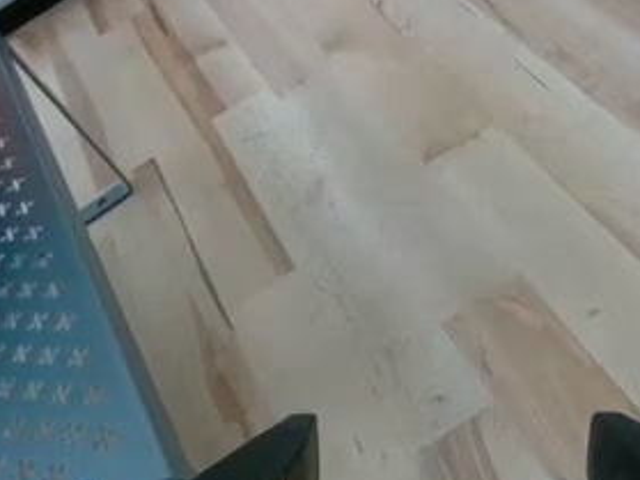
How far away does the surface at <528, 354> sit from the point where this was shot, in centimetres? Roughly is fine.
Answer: 31 cm
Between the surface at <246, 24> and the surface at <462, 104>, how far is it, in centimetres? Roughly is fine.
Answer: 21 cm
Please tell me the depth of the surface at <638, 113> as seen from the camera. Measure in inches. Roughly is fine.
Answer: 14 in
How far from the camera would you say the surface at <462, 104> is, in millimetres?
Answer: 418 mm
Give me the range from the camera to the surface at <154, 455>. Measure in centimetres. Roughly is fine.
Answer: 18 cm
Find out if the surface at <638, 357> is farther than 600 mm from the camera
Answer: no
